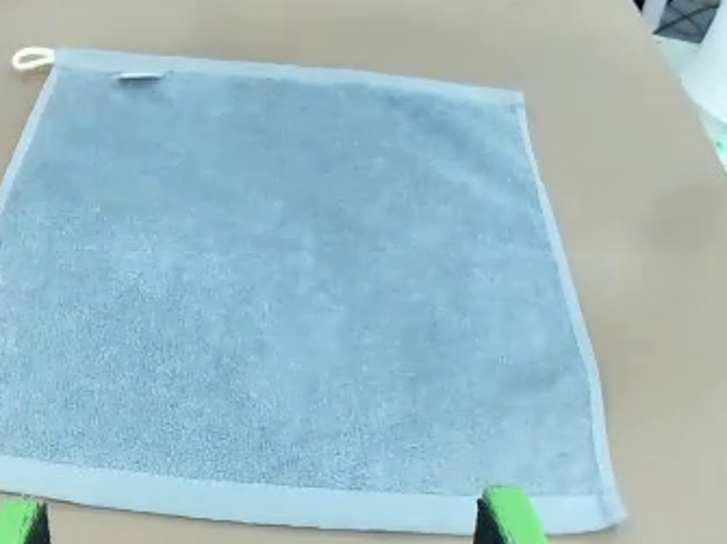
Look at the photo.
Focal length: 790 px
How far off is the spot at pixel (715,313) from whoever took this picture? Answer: 45.1 cm.
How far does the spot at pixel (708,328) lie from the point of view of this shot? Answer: 44.2 cm.
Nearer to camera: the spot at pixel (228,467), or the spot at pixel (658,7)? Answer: The spot at pixel (228,467).
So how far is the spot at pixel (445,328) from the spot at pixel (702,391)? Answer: 14.9 cm.
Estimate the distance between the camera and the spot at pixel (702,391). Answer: 40.7 cm.
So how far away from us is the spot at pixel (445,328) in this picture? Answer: 41.3 cm.
